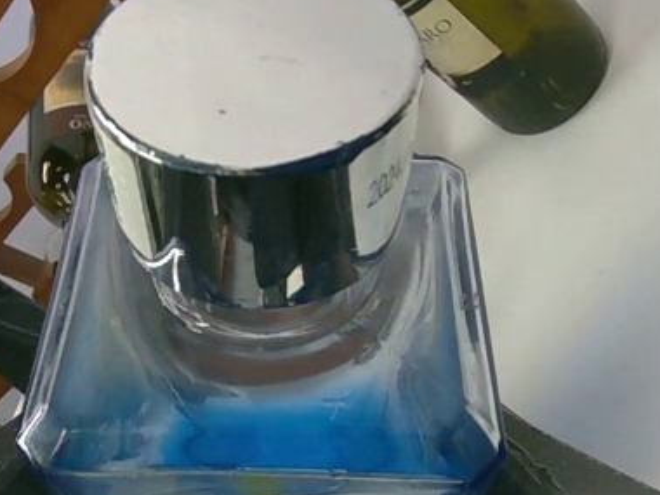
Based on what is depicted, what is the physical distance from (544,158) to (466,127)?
0.070 meters

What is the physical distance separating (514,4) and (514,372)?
17.7 cm

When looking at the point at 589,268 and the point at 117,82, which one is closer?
the point at 117,82

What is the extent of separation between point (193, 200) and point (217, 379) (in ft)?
0.091

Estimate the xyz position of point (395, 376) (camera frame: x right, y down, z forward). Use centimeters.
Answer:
(0.8, 1.6, 9.2)

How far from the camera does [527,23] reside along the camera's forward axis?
1.237ft

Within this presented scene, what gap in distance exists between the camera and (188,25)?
8.3cm

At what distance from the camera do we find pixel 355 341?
0.309 feet

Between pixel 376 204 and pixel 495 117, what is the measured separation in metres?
0.369

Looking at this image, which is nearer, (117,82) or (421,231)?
(117,82)

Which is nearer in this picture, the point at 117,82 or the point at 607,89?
the point at 117,82

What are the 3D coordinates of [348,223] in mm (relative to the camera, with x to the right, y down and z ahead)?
(2, -2, 79)

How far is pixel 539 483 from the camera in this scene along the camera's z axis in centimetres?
8.7

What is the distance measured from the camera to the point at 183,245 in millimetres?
80

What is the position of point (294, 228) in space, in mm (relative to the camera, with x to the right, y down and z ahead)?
(-4, -2, 76)

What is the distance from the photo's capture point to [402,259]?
0.339ft

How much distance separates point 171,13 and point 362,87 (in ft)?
0.080

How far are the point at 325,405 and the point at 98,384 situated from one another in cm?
2.9

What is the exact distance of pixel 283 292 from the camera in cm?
8.4

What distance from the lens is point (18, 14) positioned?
58.0 cm

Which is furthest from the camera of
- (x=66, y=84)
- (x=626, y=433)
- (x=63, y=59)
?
(x=66, y=84)

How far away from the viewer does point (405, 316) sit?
9.7 centimetres

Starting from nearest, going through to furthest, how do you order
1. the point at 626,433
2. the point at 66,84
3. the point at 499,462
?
the point at 499,462 → the point at 626,433 → the point at 66,84
